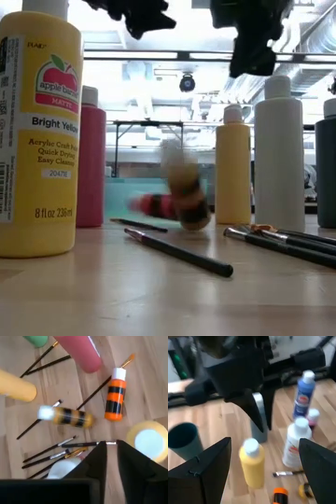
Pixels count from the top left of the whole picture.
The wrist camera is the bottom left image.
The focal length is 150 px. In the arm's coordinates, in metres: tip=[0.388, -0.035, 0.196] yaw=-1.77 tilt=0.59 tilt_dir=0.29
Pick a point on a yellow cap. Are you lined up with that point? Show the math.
Yellow cap: at (149, 441)
Where the gripper would land: (135, 444)
Gap right in the picture ≈ 0.025 m
Gap up in the picture ≈ 0.003 m
Picture right, in the arm's axes = (cos(yaw), sin(yaw)) = (cos(-1.77), sin(-1.77)) = (-0.198, -0.980)
Picture up, in the arm's axes = (-sin(yaw), cos(yaw)) = (0.980, -0.198)
Move = gap right × picture right + gap up × picture up = 0.025 × (-0.198, -0.980) + 0.003 × (0.980, -0.198) = (-0.002, -0.025) m
New position = tip + move = (0.388, -0.035) + (-0.002, -0.025) = (0.386, -0.060) m
Length of the move = √((-0.002)² + (-0.025)²) = 0.025 m
Lined up (within 0.02 m)? 0.025 ≥ 0.02, so no
